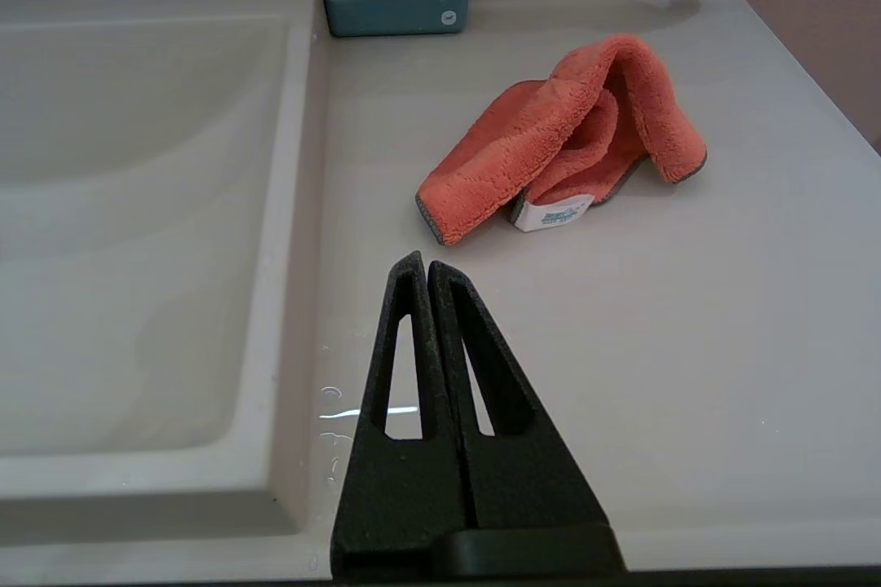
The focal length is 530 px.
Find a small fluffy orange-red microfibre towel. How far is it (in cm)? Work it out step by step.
Location: (563, 135)
Endpoints: (418, 190), (674, 98)
Size in the image = √((674 - 418)² + (190 - 98)²) = 272 px
True size ≈ 15.6 cm
Distance = focal length × true size / size in the image = 530 × 15.6 / 272 = 30.4 cm
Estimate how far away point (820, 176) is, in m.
0.348
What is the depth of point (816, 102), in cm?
39.1
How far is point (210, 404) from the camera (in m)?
0.290
